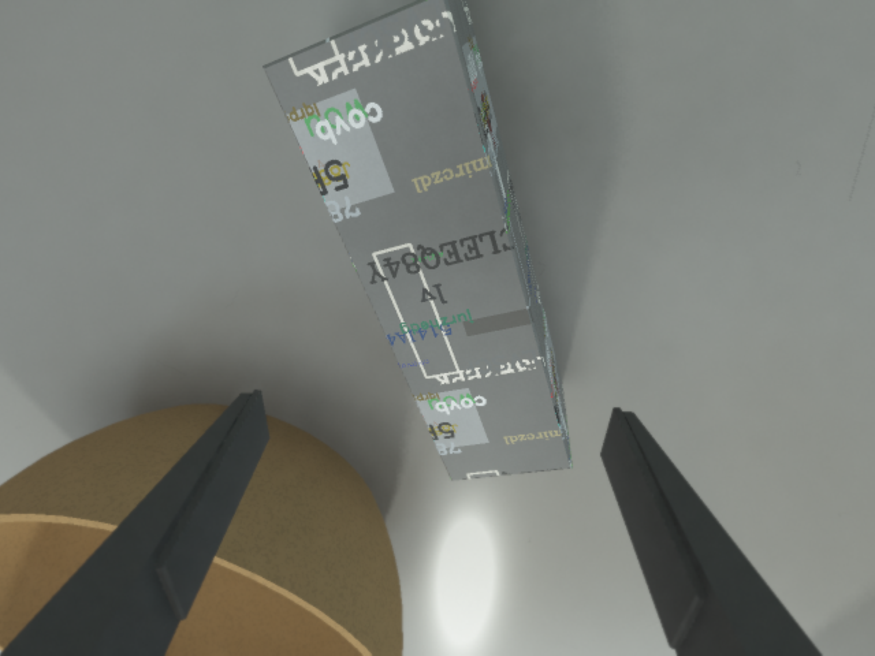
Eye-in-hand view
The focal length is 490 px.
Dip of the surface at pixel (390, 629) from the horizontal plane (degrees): 84°
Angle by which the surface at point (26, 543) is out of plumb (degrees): 12°
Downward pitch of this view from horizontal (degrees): 55°
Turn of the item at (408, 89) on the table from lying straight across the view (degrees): 72°
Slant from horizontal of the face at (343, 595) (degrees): 87°
